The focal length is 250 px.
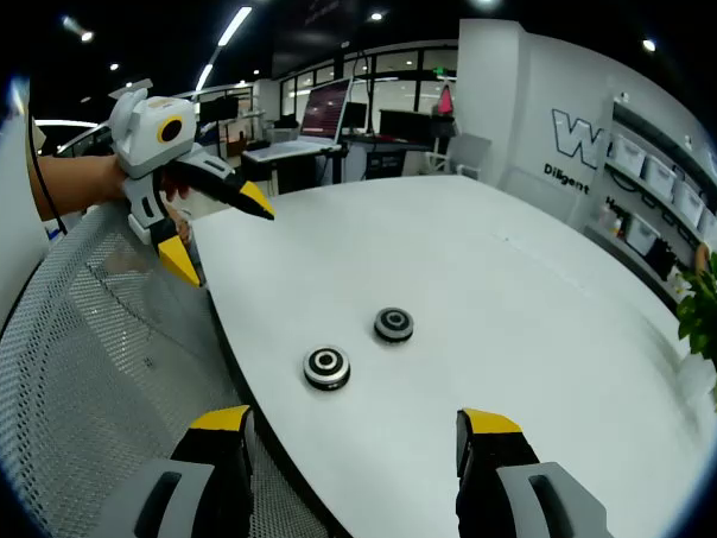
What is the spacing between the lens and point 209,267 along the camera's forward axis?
339 millimetres

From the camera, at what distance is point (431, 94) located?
2275 millimetres

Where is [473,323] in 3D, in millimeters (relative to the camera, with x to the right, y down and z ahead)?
(142, 66, 282)

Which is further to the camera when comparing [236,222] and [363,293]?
[236,222]

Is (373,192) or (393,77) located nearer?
(373,192)

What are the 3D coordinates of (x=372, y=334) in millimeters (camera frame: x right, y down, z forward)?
(15, 70, 263)

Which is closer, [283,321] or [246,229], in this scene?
[283,321]

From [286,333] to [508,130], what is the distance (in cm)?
203.1

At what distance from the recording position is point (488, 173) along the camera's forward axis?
1.694 m

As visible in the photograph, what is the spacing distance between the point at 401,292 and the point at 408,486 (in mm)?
228

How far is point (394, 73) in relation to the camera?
2.442m

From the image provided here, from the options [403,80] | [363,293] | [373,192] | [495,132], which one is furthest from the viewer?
[403,80]

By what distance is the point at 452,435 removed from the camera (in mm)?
172

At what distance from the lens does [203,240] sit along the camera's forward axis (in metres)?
0.404

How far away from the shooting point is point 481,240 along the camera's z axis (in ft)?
1.529

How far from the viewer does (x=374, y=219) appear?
49.6cm

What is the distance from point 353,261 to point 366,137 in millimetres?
1744

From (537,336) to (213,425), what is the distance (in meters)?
0.355

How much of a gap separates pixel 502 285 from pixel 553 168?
1.703 metres

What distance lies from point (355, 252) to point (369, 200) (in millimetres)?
242

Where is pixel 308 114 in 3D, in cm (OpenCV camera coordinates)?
(-18.0, -56.6, 78.0)

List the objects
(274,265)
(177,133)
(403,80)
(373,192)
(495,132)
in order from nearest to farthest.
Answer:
1. (177,133)
2. (274,265)
3. (373,192)
4. (495,132)
5. (403,80)

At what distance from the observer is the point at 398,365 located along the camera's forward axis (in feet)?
0.763
